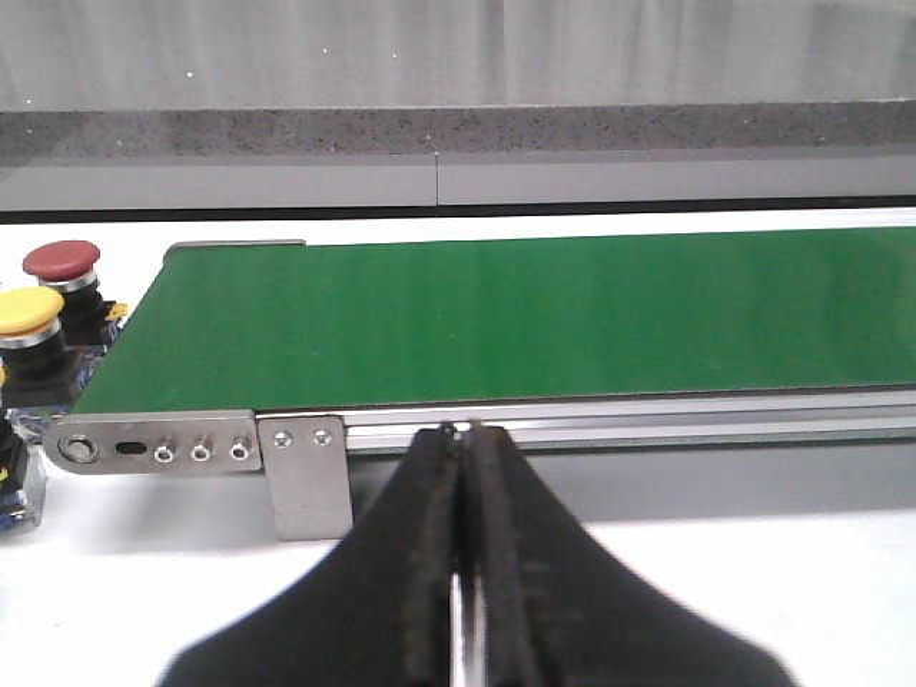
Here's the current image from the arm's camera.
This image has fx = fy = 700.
(1) I need the approach-axis distance from the fingertips to the red button located at [62, 261].
(A) 0.272 meters
(B) 0.538 meters
Solution: A
(2) How far ahead of the fingertips, along the gripper's axis, is the yellow button located at [26, 308]?
(A) 0.224 meters
(B) 0.122 meters
(C) 0.411 meters
(D) 0.753 meters
Solution: A
(3) Compute the lateral displacement of the yellow button located at [26, 308] from the center of the fingertips.
(A) right 0.202 meters
(B) left 0.202 meters
Solution: B
(4) how much do we shift the wrist sideways to center the fingers on the red button located at [62, 261]
(A) right 0.208 meters
(B) left 0.208 meters
Solution: B
